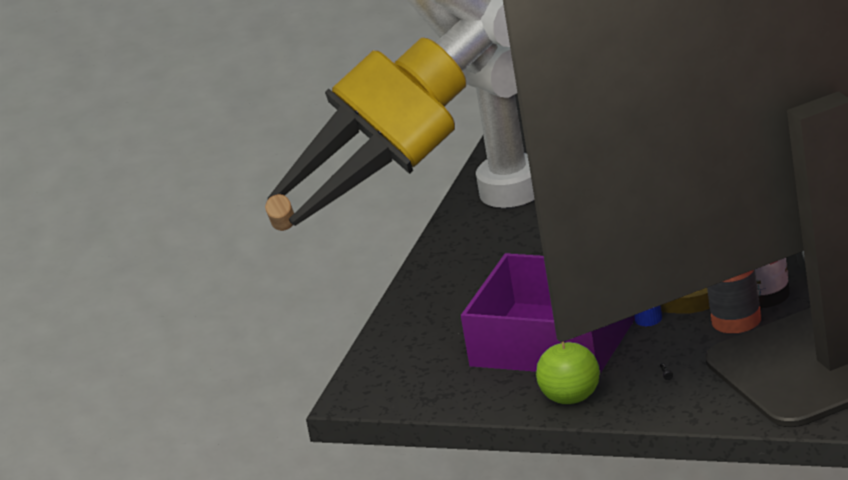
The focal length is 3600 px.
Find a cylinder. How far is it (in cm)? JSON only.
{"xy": [279, 212], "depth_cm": 359.4}
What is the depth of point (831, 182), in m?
3.313
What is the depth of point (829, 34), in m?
3.280
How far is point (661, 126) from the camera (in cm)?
324.1
